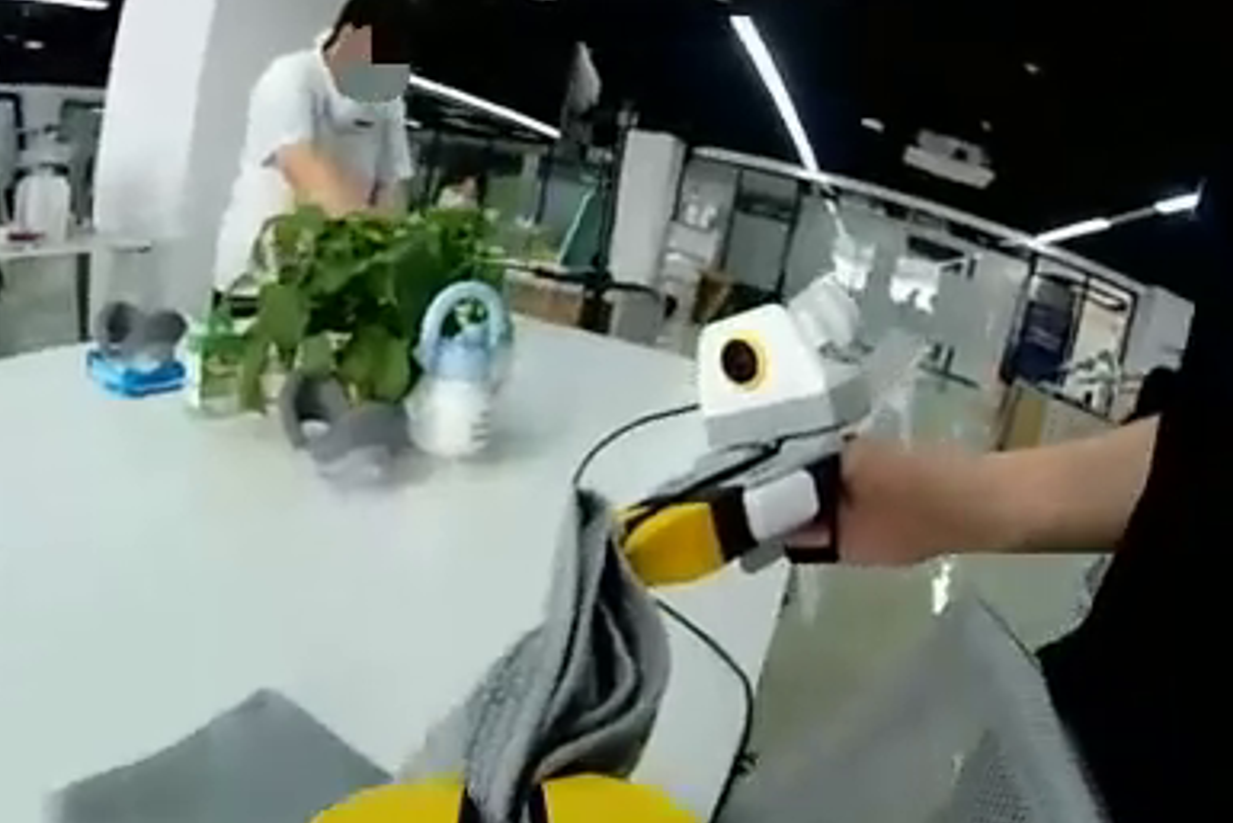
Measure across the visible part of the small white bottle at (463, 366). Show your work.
Physical size ≈ 20.5 cm
Edges: (460, 457), (466, 284)
Size in the image = sqrt((466 - 460)^2 + (457 - 284)^2) = 173 px
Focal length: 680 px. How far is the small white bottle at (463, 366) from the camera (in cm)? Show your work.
Distance from the camera = focal length * physical size / size in the image = 680 * 20.5 / 173 = 80.6 cm
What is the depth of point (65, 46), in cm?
400.8
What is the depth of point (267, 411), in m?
0.81
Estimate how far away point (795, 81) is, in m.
4.06
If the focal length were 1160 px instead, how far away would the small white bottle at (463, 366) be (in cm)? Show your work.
Distance from the camera = focal length * physical size / size in the image = 1160 * 20.5 / 173 = 137.5 cm
